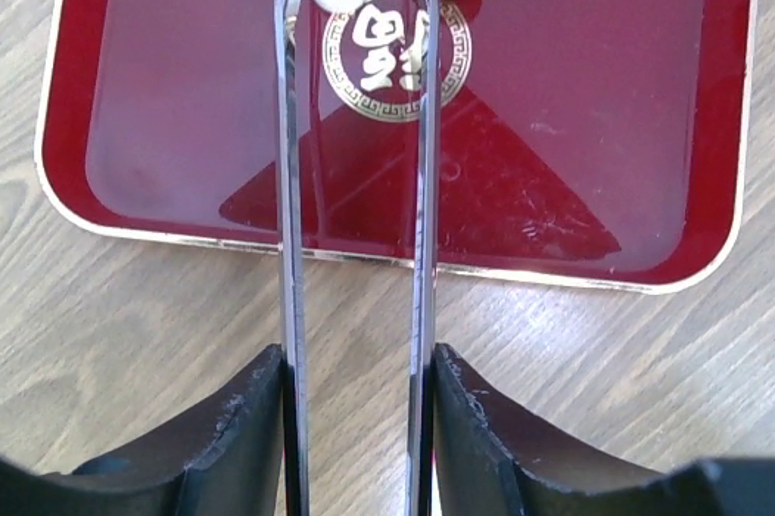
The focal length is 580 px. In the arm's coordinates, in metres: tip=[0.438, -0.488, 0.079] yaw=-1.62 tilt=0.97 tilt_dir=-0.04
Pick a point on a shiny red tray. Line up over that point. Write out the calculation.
Shiny red tray: pixel (597, 71)
Where the gripper would land: (361, 355)
Error right in the picture ≈ 0.084 m
Error up in the picture ≈ 0.098 m
Picture right, in the arm's axes = (cos(yaw), sin(yaw)) = (cos(-1.62), sin(-1.62)) = (-0.049, -0.999)
Picture up, in the arm's axes = (-sin(yaw), cos(yaw)) = (0.999, -0.049)
Move = error right * picture right + error up * picture up = 0.084 * (-0.049, -0.999) + 0.098 * (0.999, -0.049) = (0.094, -0.089) m
Goal = tip + move = (0.438, -0.488) + (0.094, -0.089) = (0.532, -0.577) m
Distance to move = sqrt(0.094^2 + (-0.089)^2) = 0.129 m
Lined up before moving (within 0.02 m)? 0.129 >= 0.02, so no
